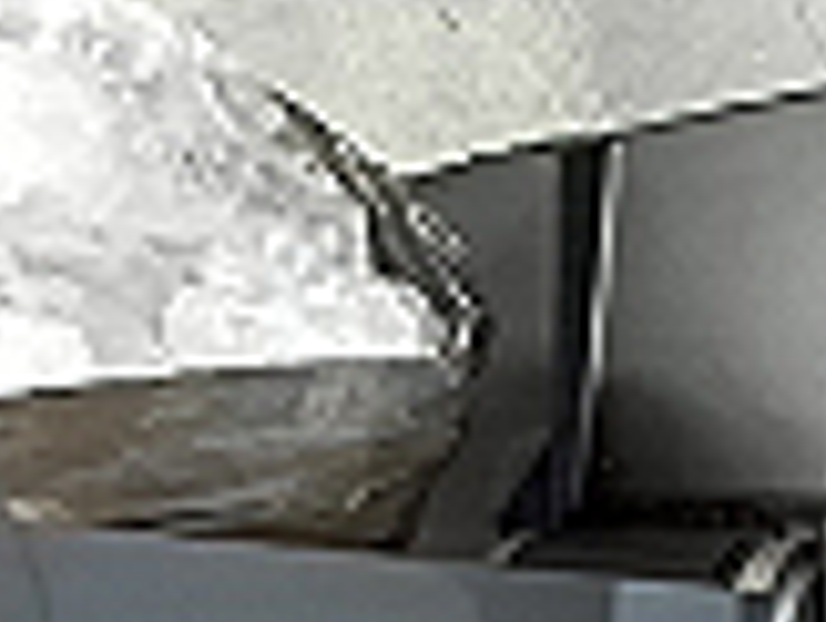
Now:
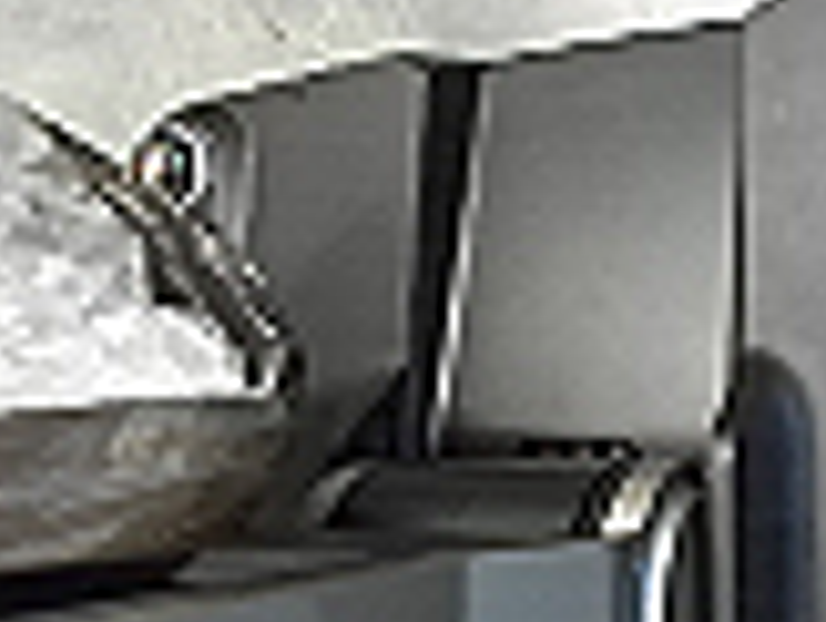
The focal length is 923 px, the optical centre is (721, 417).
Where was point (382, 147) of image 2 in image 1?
[543, 213]
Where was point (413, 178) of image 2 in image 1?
[570, 245]
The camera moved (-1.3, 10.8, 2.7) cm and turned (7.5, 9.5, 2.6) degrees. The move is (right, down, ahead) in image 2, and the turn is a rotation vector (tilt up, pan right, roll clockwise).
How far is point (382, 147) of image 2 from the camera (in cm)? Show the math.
Match in image 1: (543, 213)
Lens distortion: small
Without the rotation = (543, 213) rotated by (-7.5, -9.5, -2.6) degrees = (376, 342)
Shift in y = 342 − 147 = 195 px
Pixels from centre = 342 − 417 = -75 px
Depth = (focal length × move down − pixels from centre × move ahead) / shift = (923 × 10.8 − (-75) × 2.7) / 195 = (9968.4 − (-202.5)) / 195 = 10170.9 / 195 = 52.2 cm
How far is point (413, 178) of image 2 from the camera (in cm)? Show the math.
Match in image 1: (570, 245)
Lens distortion: small
Without the rotation = (570, 245) rotated by (-7.5, -9.5, -2.6) degrees = (405, 374)
Shift in y = 374 − 178 = 196 px
Pixels from centre = 374 − 417 = -43 px
Depth = (focal length × move down − pixels from centre × move ahead) / shift = (923 × 10.8 − (-43) × 2.7) / 196 = (9968.4 − (-116.1)) / 196 = 10084.5 / 196 = 51.5 cm
